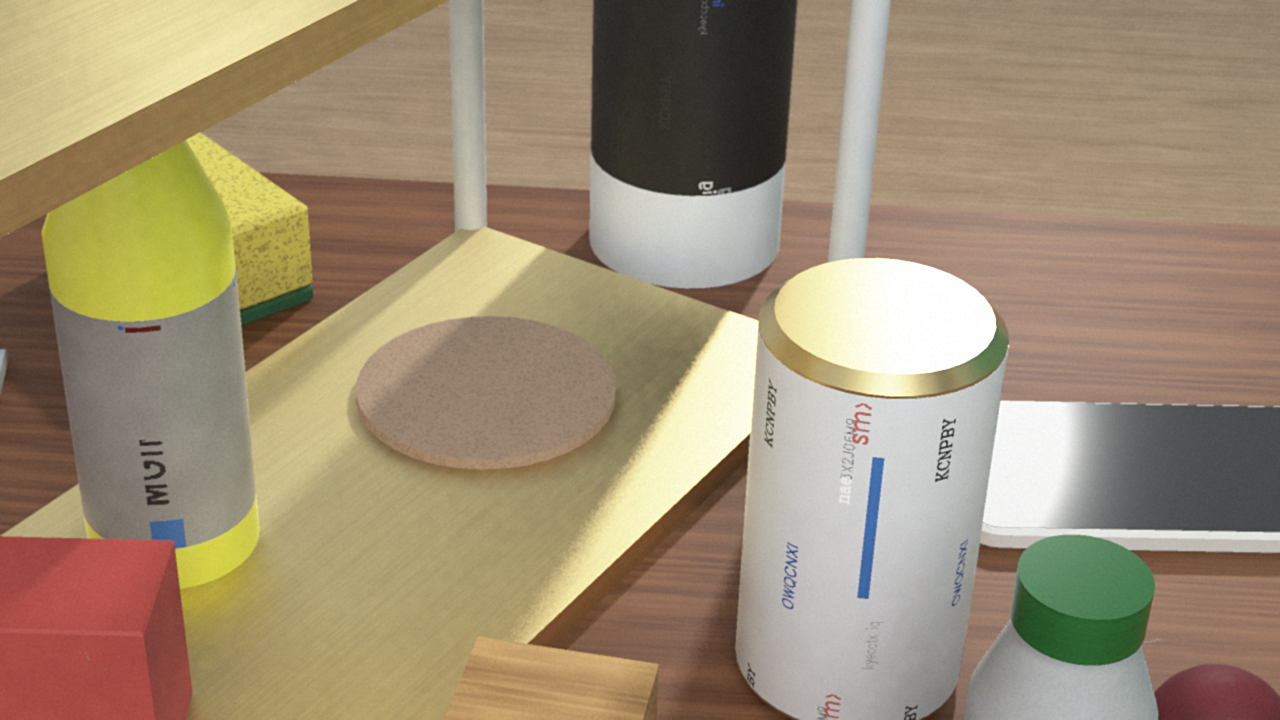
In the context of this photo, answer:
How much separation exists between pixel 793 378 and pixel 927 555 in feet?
0.208

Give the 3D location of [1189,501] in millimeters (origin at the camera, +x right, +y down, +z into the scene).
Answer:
(178, 46, 664)

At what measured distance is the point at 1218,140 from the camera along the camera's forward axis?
2.569 meters

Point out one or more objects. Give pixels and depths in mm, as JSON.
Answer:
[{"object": "bottle", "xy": [156, 363], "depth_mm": 566}, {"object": "coaster", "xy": [486, 392], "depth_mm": 694}]

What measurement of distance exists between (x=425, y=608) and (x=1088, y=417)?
0.245m

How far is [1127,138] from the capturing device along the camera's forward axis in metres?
2.567

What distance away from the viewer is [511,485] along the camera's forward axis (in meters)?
0.657

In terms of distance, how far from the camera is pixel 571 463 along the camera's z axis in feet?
2.192

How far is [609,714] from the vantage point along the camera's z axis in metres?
0.513

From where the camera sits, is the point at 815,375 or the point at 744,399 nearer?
the point at 815,375

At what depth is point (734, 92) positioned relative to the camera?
0.744 meters

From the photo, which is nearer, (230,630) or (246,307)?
(230,630)

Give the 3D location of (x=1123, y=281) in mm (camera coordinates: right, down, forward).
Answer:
(189, -31, 799)

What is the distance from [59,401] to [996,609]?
0.327 m

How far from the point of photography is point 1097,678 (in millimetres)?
449

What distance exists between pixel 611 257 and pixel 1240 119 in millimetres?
2007

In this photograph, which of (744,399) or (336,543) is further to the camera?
(744,399)

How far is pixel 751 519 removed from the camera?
56.4cm
